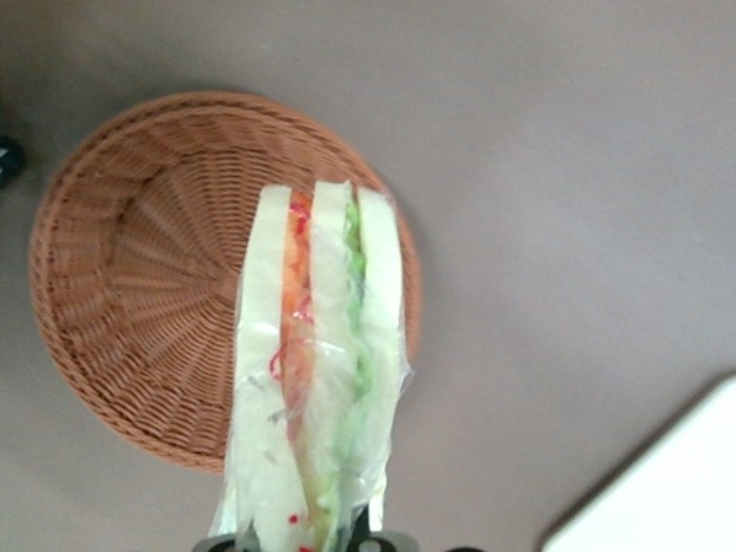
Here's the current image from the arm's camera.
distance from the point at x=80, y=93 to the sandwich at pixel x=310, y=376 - 0.41 meters
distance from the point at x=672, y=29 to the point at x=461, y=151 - 0.18 meters
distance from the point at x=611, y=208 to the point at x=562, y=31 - 0.14 meters
